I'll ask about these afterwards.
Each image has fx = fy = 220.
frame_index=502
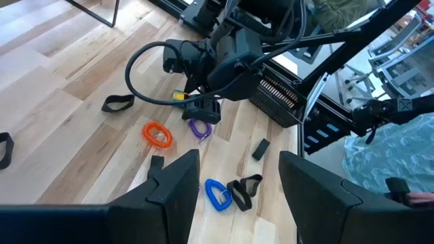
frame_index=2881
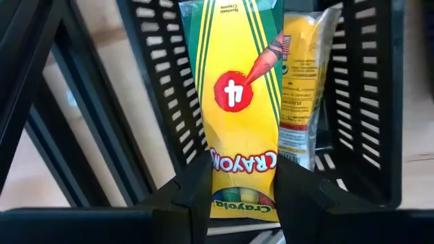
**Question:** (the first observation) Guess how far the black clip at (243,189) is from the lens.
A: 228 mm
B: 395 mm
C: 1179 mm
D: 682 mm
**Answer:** B: 395 mm

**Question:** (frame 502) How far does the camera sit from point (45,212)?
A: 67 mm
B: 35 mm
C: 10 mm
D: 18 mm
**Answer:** B: 35 mm

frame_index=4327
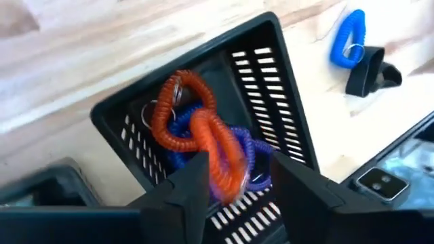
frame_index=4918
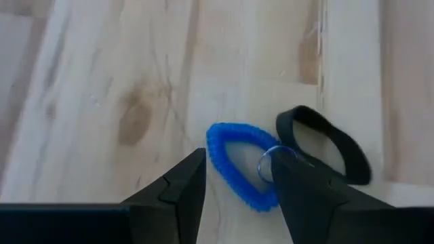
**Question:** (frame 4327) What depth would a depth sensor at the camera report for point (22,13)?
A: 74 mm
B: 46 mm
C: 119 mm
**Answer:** C: 119 mm

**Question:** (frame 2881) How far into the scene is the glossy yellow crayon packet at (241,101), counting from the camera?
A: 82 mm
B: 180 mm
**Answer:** A: 82 mm

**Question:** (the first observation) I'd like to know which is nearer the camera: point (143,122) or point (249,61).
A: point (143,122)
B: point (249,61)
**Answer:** B: point (249,61)

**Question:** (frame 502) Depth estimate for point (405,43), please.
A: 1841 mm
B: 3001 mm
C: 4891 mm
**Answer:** B: 3001 mm

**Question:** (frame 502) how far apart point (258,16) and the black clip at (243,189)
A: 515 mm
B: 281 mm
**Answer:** B: 281 mm

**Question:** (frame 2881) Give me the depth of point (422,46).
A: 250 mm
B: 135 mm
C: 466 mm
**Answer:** B: 135 mm

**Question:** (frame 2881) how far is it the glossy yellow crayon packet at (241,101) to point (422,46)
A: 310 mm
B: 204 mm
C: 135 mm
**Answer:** C: 135 mm

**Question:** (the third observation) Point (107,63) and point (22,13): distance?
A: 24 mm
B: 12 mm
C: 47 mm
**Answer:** C: 47 mm

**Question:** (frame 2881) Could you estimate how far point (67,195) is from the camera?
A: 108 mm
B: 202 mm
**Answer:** B: 202 mm

